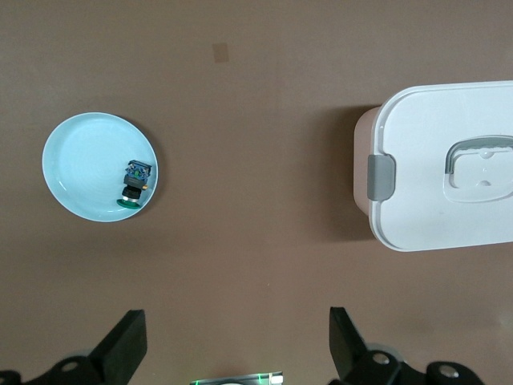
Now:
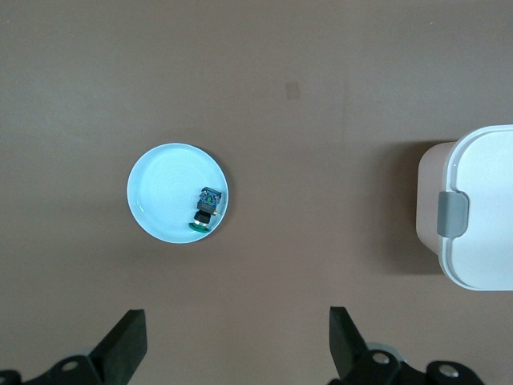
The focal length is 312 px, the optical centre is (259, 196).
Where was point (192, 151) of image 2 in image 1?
[115, 121]
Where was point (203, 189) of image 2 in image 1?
[130, 162]
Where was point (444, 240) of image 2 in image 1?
[373, 204]
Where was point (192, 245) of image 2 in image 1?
[123, 222]
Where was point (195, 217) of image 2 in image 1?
[123, 193]
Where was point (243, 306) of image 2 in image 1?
[183, 283]
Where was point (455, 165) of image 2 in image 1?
[382, 127]
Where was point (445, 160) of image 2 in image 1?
[372, 123]
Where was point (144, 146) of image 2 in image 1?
[59, 116]
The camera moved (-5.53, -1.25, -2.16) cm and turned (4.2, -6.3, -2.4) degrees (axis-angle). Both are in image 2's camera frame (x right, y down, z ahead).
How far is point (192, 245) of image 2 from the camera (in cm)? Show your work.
In image 1: (123, 222)
Lens distortion: small
Corrected for the turn = (123, 222) rotated by (-4.2, 6.3, 2.4) degrees = (160, 239)
Disparity in x = 160 - 192 = -32 px
Pixels from centre = 160 - 259 = -99 px
Depth = (focal length × move right - pixels from centre × move ahead) / disparity = (312 × (-5.53) - (-99) × (-2.16)) / (-32) = (-1725.36 - 213.84) / (-32) = -1939.2 / (-32) = 60.6 cm
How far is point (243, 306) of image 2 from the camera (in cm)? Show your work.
In image 1: (183, 283)
Lens distortion: small
Corrected for the turn = (183, 283) rotated by (-4.2, 6.3, 2.4) degrees = (213, 303)
Disparity in x = 213 - 243 = -30 px
Pixels from centre = 213 - 259 = -46 px
Depth = (focal length × move right - pixels from centre × move ahead) / disparity = (312 × (-5.53) - (-46) × (-2.16)) / (-30) = (-1725.36 - 99.36) / (-30) = -1824.72 / (-30) = 60.8 cm
